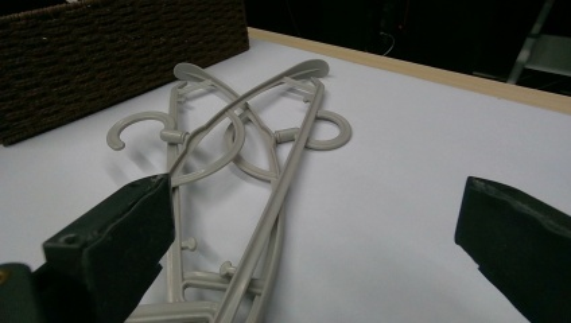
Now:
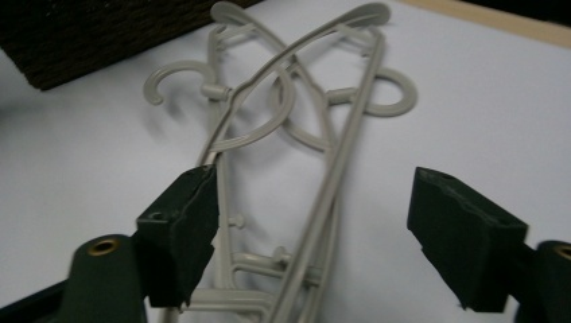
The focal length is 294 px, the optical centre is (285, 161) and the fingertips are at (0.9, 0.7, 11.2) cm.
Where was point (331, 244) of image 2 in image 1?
[274, 257]
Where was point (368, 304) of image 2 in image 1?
[308, 308]
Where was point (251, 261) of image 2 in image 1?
[200, 277]
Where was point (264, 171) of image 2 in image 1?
[218, 203]
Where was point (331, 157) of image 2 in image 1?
[275, 184]
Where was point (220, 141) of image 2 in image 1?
[176, 177]
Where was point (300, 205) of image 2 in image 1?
[248, 229]
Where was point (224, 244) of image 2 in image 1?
[175, 265]
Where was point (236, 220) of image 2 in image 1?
[188, 243]
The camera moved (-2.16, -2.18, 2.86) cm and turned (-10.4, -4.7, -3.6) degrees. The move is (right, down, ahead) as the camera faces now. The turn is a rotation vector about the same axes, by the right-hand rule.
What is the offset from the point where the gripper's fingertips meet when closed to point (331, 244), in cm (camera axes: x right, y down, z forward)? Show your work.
In image 1: (274, 257)
Lens distortion: small
Corrected for the turn = (274, 257) rotated by (10.4, 4.7, 3.6) degrees = (294, 201)
Shift in y = 201 - 244 = -43 px
Pixels from centre = 201 - 161 = 40 px
Depth = (focal length * move down - pixels from centre * move ahead) / shift = (294 * (-2.18) - 40 * 2.86) / (-43) = (-640.92 - 114.4) / (-43) = -755.32 / (-43) = 17.6 cm
Right of the camera = (x - centre x) * depth / focal length = (331 - 285) * 17.6 / 294 = 2.8 cm
Down from the camera = (y - centre y) * depth / focal length = (244 - 161) * 17.6 / 294 = 5.0 cm
From the fingertips = (right, down, depth) - fingertips = (2.8, 5.0, 17.6) - (0.9, 0.7, 11.2) = (1.9, 4.3, 6.4) cm
If I closed now, would that point be between the fingertips? no
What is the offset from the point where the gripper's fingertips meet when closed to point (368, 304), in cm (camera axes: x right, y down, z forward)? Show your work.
In image 1: (308, 308)
Lens distortion: small
Corrected for the turn = (308, 308) rotated by (10.4, 4.7, 3.6) degrees = (323, 249)
Shift in y = 249 - 304 = -55 px
Pixels from centre = 249 - 161 = 88 px
Depth = (focal length * move down - pixels from centre * move ahead) / shift = (294 * (-2.18) - 88 * 2.86) / (-55) = (-640.92 - 251.68) / (-55) = -892.6 / (-55) = 16.2 cm
Right of the camera = (x - centre x) * depth / focal length = (368 - 285) * 16.2 / 294 = 4.6 cm
Down from the camera = (y - centre y) * depth / focal length = (304 - 161) * 16.2 / 294 = 7.9 cm
From the fingertips = (right, down, depth) - fingertips = (4.6, 7.9, 16.2) - (0.9, 0.7, 11.2) = (3.7, 7.2, 5.0) cm
If I closed now, would that point be between the fingertips? no
